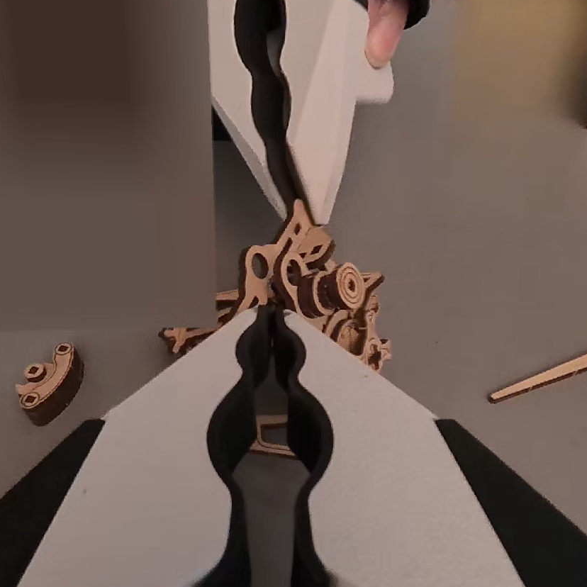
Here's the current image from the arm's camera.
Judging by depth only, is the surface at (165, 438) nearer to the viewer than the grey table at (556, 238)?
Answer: yes
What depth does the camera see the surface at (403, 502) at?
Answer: ~7.7 centimeters
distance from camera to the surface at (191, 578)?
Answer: ~6.5 centimeters
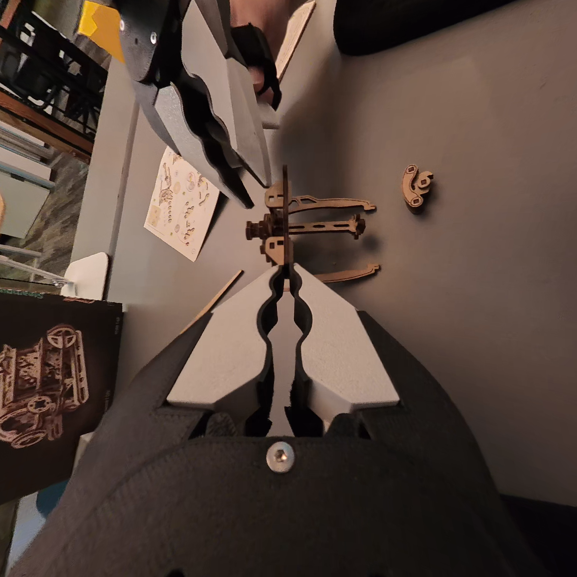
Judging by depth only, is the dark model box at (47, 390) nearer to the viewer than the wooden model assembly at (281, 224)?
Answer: no
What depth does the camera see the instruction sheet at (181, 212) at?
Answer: ~30.4 centimeters
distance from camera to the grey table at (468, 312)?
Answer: ~14.3 centimeters
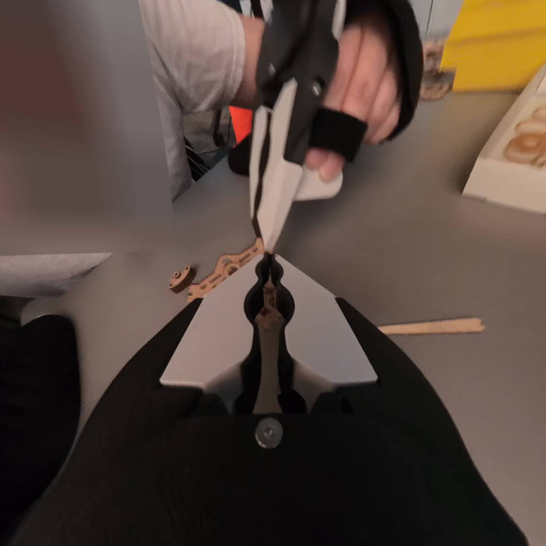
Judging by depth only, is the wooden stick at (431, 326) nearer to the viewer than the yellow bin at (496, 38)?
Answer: yes
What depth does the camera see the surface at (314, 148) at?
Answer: ~14.9 centimeters
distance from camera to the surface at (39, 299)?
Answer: ~49.8 centimeters
